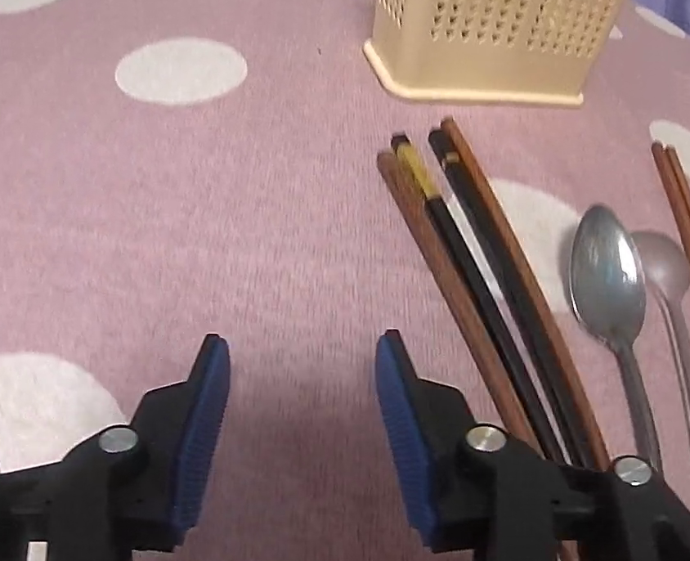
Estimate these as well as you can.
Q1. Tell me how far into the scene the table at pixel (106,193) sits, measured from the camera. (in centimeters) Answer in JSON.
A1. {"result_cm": 17.5}

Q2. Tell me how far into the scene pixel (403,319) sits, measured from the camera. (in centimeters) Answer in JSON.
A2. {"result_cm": 16.3}

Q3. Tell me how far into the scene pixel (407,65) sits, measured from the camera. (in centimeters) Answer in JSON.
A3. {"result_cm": 22.9}

